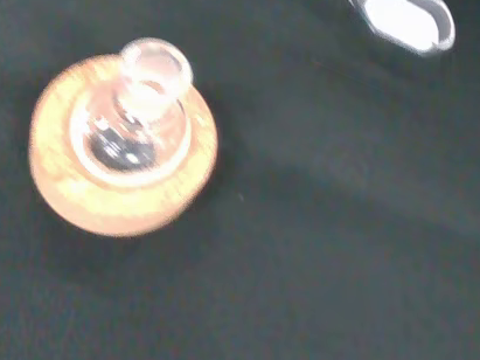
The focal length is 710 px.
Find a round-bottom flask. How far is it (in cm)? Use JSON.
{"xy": [129, 123], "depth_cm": 29.1}
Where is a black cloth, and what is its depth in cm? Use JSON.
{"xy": [453, 226], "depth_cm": 39.9}
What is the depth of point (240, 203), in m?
0.356
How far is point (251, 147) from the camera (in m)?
0.370
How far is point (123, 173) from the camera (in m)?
0.308
